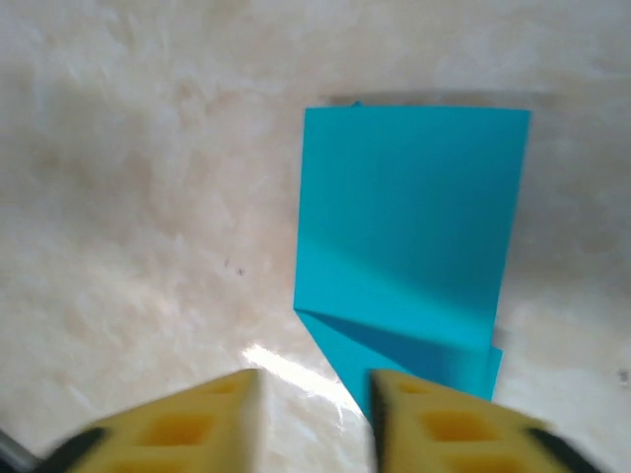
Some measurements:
distance from camera to the spot at 23,447 - 27.0 centimetres
distance from camera to the spot at 278,203 - 20.4 centimetres
distance from camera to the spot at 497,168 - 15.3 centimetres
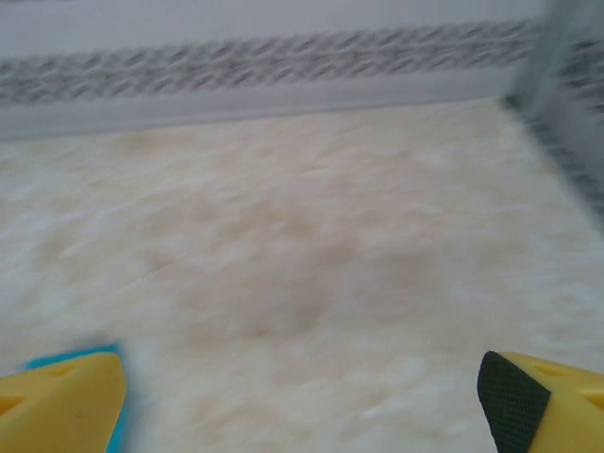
distance from camera to the spot at 438,27 - 52.2 centimetres
distance from camera to the spot at 25,27 - 46.7 centimetres
distance from camera to the spot at 54,376 - 7.6 centimetres
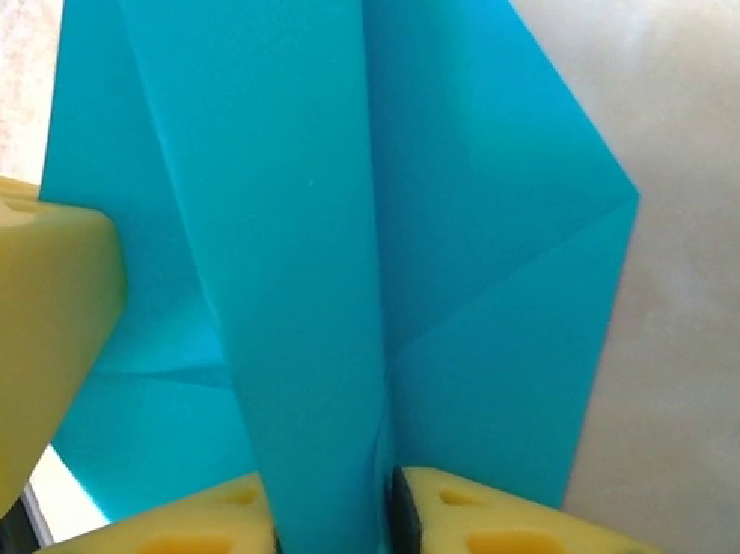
distance from camera to the spot at 528,550 - 7.1 centimetres
distance from camera to the spot at 498,26 - 8.3 centimetres
distance from camera to the spot at 308,375 - 7.5 centimetres
